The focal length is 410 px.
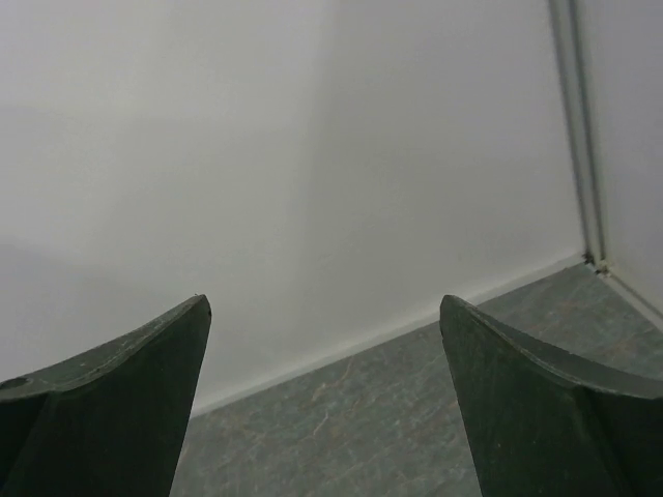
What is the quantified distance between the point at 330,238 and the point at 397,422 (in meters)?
0.293

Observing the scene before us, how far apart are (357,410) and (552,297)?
1.166ft

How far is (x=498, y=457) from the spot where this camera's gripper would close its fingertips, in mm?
73

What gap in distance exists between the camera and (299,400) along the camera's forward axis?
0.700 meters

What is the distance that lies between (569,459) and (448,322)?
70mm

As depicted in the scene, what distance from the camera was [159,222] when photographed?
61.0cm

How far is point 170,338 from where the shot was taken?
0.370ft

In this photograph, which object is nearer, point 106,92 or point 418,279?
point 106,92

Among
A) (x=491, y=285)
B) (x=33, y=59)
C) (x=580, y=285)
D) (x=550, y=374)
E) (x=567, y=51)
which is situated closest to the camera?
(x=550, y=374)

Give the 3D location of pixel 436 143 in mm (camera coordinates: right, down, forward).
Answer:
(154, -153, 584)

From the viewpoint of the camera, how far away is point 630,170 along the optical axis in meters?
0.527

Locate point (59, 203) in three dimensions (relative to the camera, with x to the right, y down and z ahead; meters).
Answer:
(-0.390, -0.066, 0.580)

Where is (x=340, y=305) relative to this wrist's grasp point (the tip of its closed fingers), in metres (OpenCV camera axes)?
(0.021, 0.080, 0.571)

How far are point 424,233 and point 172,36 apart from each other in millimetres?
449

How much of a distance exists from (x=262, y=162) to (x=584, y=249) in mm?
565

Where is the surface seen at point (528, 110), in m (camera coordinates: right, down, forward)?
(0.283, -0.198, 0.571)

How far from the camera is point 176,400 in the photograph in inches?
4.61

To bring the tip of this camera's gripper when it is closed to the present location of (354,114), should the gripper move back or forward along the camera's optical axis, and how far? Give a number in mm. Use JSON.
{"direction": "forward", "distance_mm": 404}

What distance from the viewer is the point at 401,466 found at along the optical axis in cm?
53.4

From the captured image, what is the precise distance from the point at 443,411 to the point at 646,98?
45.8 cm

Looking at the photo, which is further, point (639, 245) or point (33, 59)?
point (639, 245)

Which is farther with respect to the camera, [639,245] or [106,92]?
[639,245]

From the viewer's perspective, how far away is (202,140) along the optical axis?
55.1cm

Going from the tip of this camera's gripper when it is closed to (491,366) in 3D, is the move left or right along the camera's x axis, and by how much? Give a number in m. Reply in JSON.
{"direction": "right", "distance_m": 0.043}

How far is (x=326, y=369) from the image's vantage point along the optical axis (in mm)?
730

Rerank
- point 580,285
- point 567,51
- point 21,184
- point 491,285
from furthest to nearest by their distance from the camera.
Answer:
point 491,285 > point 580,285 > point 21,184 > point 567,51

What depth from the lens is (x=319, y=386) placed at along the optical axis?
2.310ft
